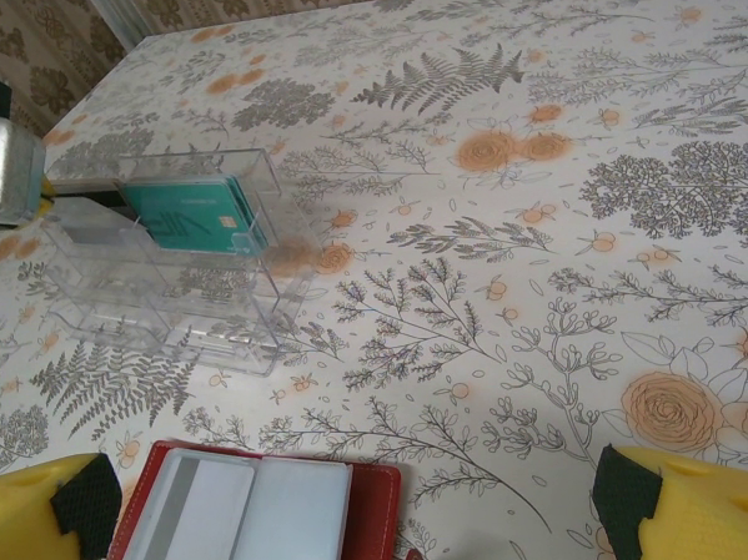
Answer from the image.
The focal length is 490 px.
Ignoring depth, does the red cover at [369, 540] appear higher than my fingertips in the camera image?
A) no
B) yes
A) no

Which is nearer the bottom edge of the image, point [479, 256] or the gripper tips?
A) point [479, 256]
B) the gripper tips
B) the gripper tips

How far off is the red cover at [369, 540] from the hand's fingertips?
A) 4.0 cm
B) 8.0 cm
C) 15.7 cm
C) 15.7 cm

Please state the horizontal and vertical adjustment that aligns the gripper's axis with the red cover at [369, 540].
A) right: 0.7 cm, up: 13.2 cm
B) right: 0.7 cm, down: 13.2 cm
B) right: 0.7 cm, down: 13.2 cm

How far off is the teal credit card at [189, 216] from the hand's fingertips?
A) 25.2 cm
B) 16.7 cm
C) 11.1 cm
A) 25.2 cm

